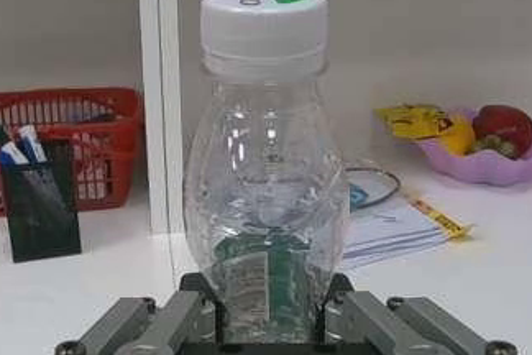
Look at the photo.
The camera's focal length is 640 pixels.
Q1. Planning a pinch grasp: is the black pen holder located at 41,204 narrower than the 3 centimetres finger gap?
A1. No

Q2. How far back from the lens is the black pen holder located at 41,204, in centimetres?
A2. It's 66.3 centimetres away.

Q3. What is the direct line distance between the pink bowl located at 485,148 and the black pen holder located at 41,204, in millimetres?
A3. Approximately 562 millimetres.

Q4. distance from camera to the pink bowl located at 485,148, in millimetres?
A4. Close to 843 millimetres.

